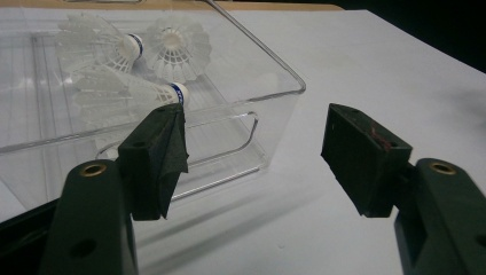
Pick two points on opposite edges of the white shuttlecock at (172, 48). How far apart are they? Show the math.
Real size ≈ 6.9 cm
Endpoints: (145, 46), (210, 52)
Size in the image = √((210 − 145)² + (52 − 46)²) = 65 px
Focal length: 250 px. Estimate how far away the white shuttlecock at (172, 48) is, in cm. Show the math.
Depth = focal length × real size / size in the image = 250 × 6.9 / 65 = 26.5 cm
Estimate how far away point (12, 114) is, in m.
0.19
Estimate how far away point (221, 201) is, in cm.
17.3
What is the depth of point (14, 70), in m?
0.22
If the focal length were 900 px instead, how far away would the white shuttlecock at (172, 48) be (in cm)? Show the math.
Depth = focal length × real size / size in the image = 900 × 6.9 / 65 = 95.5 cm
